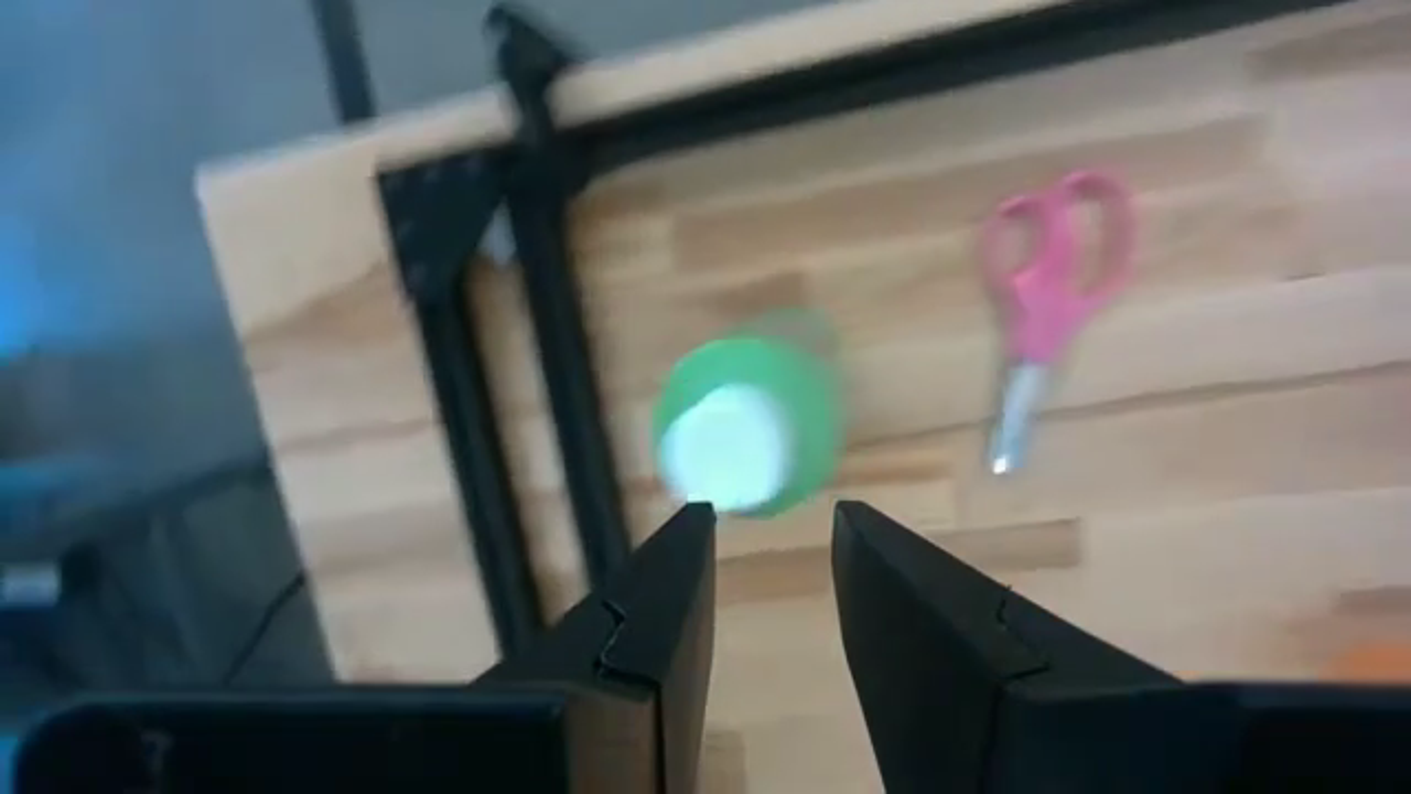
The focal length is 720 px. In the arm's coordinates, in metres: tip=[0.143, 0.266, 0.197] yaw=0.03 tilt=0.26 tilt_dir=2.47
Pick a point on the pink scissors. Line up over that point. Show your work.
Pink scissors: pixel (1041, 279)
Where the gripper would land: (807, 435)
Offset right in the picture ≈ 0.083 m
Offset up in the picture ≈ 0.035 m
Picture right, in the arm's axes = (cos(yaw), sin(yaw)) = (cos(0.03), sin(0.03)) = (1.000, 0.030)
Picture up, in the arm's axes = (-sin(yaw), cos(yaw)) = (-0.030, 1.000)
Move = offset right * picture right + offset up * picture up = 0.083 * (1.000, 0.030) + 0.035 * (-0.030, 1.000) = (0.082, 0.037) m
Target = tip + move = (0.143, 0.266) + (0.082, 0.037) = (0.225, 0.303) m
Length of the move = sqrt(0.082^2 + 0.037^2) = 0.090 m
Lined up before moving (within 0.02 m)? 0.090 >= 0.02, so no
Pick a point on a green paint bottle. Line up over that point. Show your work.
Green paint bottle: pixel (746, 428)
Where the gripper would land: (807, 435)
Offset right in the picture ≈ -0.013 m
Offset up in the picture ≈ 0.003 m
Picture right, in the arm's axes = (cos(yaw), sin(yaw)) = (cos(0.03), sin(0.03)) = (1.000, 0.030)
Picture up, in the arm's axes = (-sin(yaw), cos(yaw)) = (-0.030, 1.000)
Move = offset right * picture right + offset up * picture up = -0.013 * (1.000, 0.030) + 0.003 * (-0.030, 1.000) = (-0.013, 0.003) m
Target = tip + move = (0.143, 0.266) + (-0.013, 0.003) = (0.130, 0.269) m
Length of the move = sqrt((-0.013)^2 + 0.003^2) = 0.013 m
Lined up before moving (within 0.02 m)? 0.013 < 0.02, so yes
